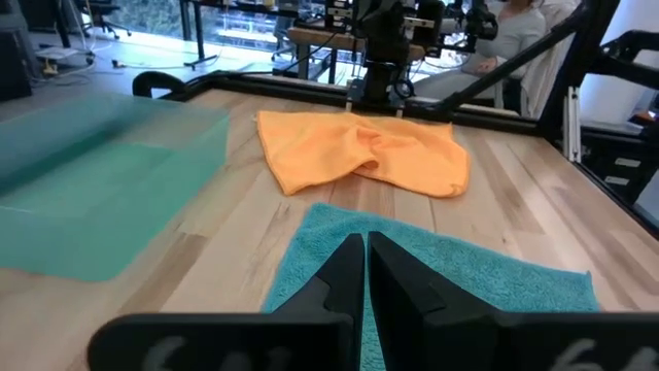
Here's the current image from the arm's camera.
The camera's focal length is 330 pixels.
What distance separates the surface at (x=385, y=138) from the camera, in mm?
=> 524 mm
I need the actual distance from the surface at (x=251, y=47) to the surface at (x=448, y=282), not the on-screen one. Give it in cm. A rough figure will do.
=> 403 cm
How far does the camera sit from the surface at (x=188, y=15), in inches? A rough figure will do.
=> 143 in
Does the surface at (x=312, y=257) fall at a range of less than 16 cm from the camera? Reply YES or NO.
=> NO
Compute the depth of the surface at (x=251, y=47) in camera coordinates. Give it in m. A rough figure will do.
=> 3.67 m
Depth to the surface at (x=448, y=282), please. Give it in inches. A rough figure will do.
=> 3 in
